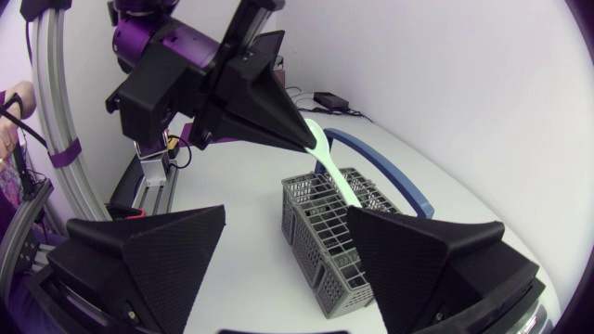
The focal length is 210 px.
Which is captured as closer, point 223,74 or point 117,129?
point 223,74

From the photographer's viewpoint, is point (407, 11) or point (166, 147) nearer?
point (166, 147)

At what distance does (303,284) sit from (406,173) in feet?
1.655

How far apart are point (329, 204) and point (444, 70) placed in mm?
692

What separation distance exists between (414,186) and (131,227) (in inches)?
8.86

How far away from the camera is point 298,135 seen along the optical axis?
16.2 cm

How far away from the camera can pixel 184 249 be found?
63mm

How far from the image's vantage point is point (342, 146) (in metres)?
0.760

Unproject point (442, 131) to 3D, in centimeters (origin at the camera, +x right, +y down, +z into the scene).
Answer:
(57.7, -9.5, 63.5)

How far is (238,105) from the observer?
0.456ft

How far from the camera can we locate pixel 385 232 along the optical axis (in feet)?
0.229

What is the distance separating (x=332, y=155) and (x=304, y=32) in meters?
1.421

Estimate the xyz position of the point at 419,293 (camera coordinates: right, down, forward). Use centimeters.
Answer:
(3.9, 4.1, 4.4)

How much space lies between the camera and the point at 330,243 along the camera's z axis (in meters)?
0.247

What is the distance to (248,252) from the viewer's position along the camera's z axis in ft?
1.145

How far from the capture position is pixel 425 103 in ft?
2.270

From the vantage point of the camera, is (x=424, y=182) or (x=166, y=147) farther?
(x=424, y=182)

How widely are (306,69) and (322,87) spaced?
1.095ft

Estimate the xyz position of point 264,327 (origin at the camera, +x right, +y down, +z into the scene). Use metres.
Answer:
(-0.034, 0.244, 0.227)

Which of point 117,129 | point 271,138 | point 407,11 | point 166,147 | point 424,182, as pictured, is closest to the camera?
point 271,138

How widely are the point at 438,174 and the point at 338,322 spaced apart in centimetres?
61.8

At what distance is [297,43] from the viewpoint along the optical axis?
70.63 inches

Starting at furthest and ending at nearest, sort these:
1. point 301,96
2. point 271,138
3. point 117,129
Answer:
point 117,129
point 301,96
point 271,138
